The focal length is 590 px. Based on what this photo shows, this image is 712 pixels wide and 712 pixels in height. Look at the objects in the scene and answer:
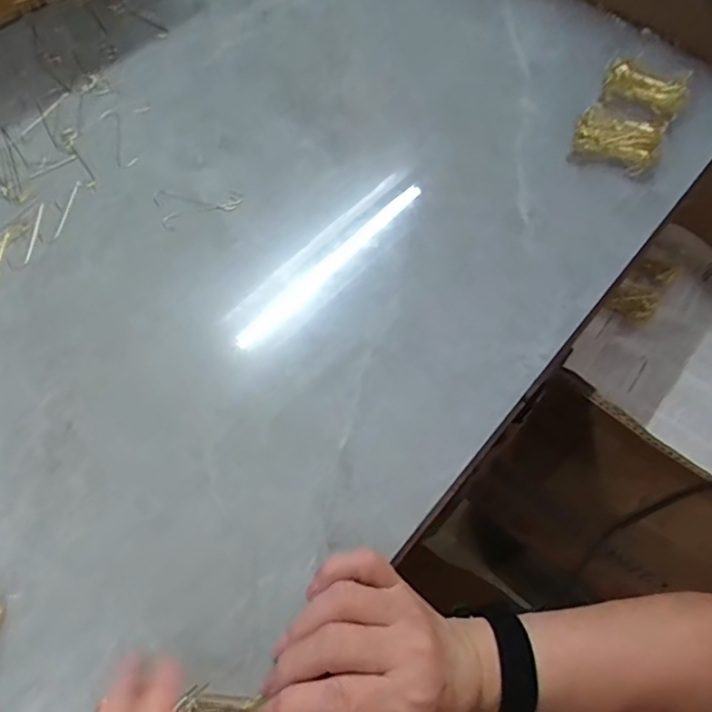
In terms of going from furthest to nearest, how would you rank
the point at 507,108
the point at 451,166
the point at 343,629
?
1. the point at 507,108
2. the point at 451,166
3. the point at 343,629

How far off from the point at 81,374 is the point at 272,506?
0.152 metres

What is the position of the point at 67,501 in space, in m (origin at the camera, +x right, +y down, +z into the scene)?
(-0.167, 0.085, 0.343)

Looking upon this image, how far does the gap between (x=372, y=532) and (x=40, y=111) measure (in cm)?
43.9

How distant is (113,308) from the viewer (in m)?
0.410

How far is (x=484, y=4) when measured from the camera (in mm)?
632

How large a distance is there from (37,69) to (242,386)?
0.363m

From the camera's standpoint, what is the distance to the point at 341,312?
418 mm

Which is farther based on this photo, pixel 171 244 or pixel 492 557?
pixel 492 557

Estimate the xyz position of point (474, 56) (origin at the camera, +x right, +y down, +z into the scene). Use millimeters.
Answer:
(119, -302, 596)

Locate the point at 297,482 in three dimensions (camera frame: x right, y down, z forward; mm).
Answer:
(-36, 77, 359)

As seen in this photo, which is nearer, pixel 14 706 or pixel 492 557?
pixel 14 706

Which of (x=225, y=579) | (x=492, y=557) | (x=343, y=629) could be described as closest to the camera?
(x=343, y=629)

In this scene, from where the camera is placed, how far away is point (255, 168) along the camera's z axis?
0.474 m

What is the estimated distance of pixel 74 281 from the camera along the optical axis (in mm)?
419

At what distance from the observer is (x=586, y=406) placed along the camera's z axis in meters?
0.495

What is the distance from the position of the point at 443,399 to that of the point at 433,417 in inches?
0.60

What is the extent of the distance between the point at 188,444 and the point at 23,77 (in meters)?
0.379

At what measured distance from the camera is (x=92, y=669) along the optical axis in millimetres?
306

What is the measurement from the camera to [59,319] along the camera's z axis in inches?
15.82

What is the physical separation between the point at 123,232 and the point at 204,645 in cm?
29.2

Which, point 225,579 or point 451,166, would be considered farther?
point 451,166

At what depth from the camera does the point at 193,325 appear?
411mm
